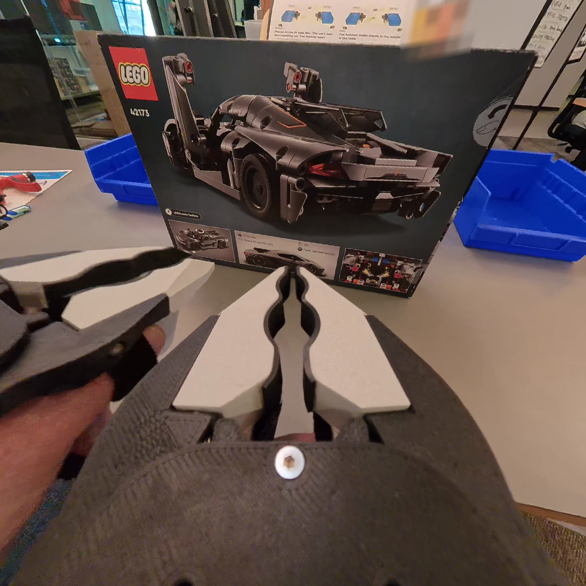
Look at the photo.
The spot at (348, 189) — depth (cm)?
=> ~27.8 cm
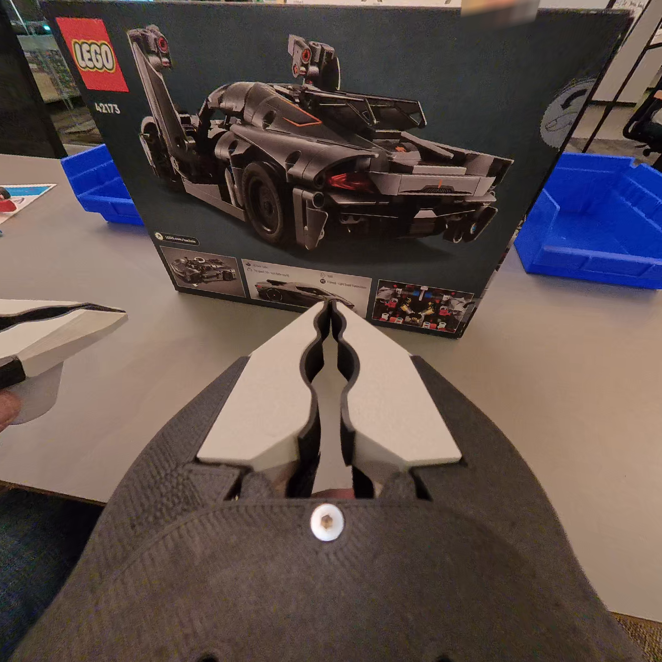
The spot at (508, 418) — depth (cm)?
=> ~27.1 cm
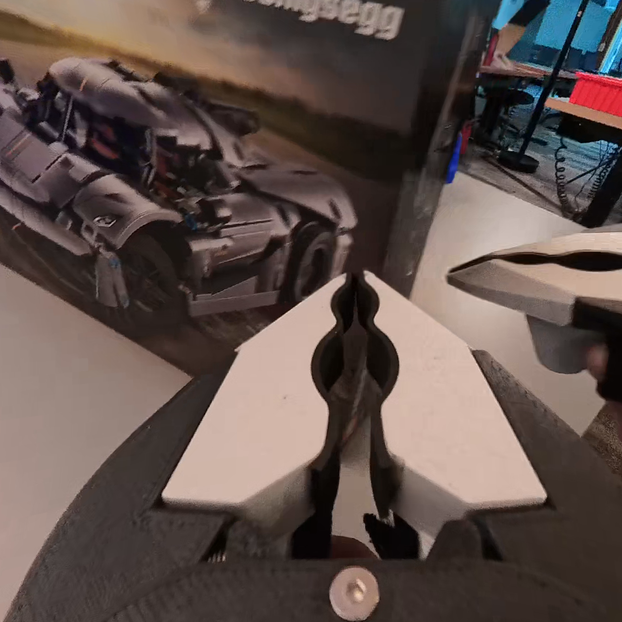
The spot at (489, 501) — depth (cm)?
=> ~6.0 cm
